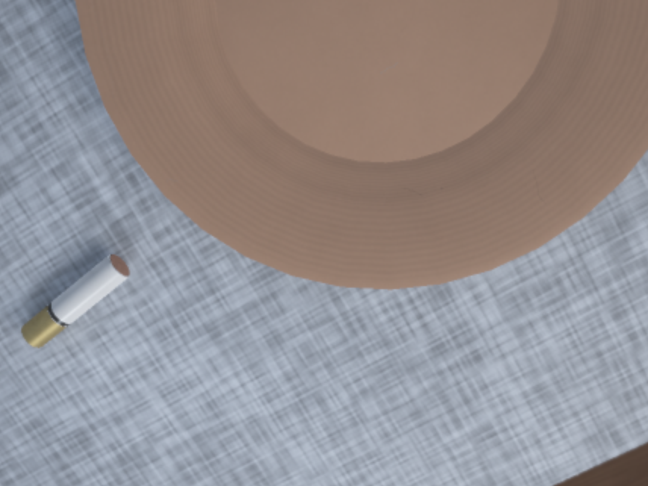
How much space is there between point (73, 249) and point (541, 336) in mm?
174

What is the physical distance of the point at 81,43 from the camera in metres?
0.198

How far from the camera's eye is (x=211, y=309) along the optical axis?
0.729ft

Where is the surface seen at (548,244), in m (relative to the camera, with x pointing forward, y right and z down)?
(0.221, 0.080, 0.000)

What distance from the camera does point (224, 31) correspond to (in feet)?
0.639

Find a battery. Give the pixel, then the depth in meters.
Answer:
(74, 300), 0.209 meters

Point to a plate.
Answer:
(392, 49)

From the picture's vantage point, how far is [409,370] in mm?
231

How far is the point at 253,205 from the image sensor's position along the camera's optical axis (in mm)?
201

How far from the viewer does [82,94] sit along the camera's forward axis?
20.2 cm

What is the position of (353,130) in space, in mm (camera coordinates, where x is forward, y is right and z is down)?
(204, 10, -38)

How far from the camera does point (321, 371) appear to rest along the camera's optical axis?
0.230 m

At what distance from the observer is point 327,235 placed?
0.204 metres

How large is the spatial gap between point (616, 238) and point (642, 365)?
5.1cm
